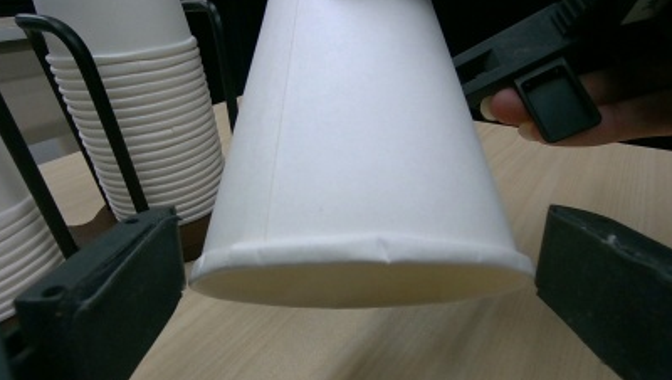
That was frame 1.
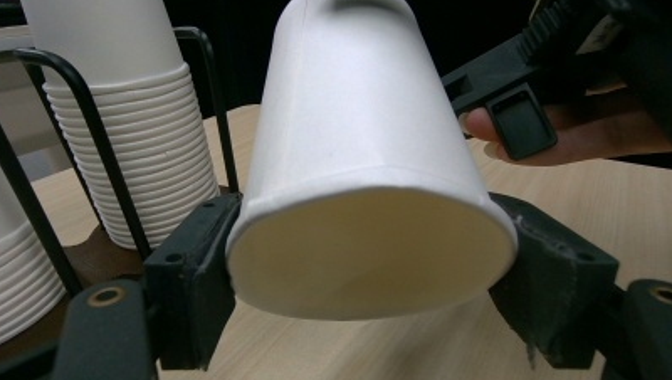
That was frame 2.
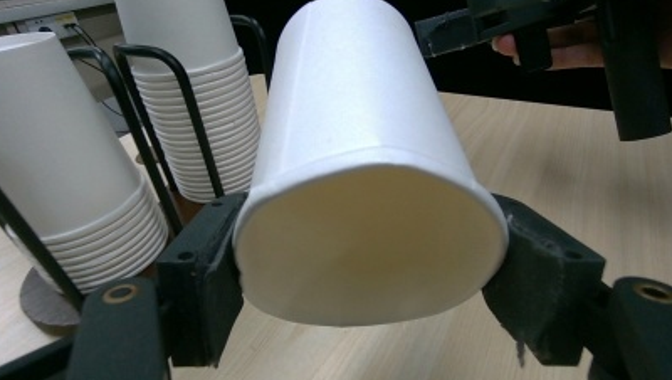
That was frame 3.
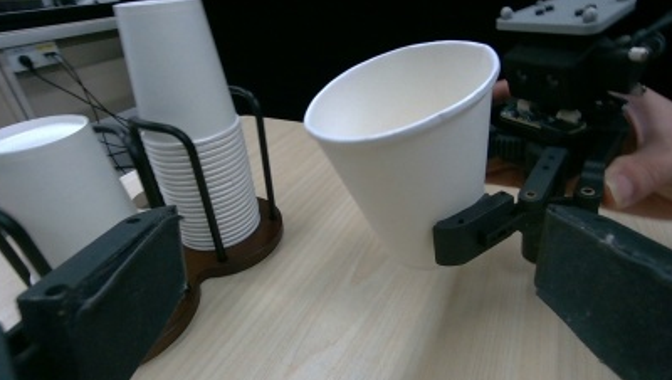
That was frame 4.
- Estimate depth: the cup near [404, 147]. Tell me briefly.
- Close to 13.2 cm.
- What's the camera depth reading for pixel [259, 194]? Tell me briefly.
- Depth: 40.5 cm.
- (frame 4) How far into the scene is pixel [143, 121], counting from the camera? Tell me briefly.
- 24.1 cm from the camera.
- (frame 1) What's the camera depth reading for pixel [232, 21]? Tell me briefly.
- Maybe 115.7 cm.
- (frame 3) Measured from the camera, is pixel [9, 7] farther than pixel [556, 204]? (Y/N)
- Y
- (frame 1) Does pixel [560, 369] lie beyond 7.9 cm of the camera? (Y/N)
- Y
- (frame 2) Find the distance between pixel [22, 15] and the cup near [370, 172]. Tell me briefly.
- 128.5 cm
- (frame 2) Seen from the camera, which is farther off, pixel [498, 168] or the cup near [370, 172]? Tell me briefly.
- Pixel [498, 168], by depth.
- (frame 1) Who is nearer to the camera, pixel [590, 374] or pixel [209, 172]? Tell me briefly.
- That would be pixel [590, 374].
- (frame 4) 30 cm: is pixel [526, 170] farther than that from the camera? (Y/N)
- N
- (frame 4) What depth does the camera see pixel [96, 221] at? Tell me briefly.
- 20.7 cm.
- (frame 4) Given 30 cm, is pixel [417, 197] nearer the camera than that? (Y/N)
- Y
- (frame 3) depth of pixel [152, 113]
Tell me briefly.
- Around 24.1 cm.
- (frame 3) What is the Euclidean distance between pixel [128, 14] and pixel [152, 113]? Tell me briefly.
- 6.1 cm or so.
